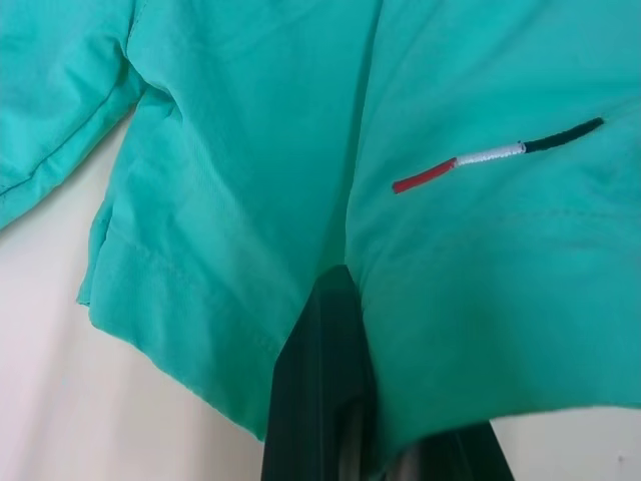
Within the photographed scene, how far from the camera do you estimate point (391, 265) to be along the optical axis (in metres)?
0.08

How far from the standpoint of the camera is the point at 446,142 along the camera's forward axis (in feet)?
0.29

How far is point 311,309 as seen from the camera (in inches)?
2.83

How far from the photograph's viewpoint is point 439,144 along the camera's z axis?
0.293ft

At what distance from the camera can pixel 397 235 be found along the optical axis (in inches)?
3.11

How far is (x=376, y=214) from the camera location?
3.36 inches

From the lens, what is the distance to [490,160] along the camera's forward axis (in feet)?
0.27

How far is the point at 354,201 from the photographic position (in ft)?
0.31

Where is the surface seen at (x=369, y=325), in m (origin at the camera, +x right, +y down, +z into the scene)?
(0.009, 0.015, 0.071)

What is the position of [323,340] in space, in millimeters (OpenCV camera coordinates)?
(0, 16, 66)

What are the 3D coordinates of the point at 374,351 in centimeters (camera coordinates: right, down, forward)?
(0.9, 1.9, 6.7)

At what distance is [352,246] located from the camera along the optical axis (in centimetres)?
8.5
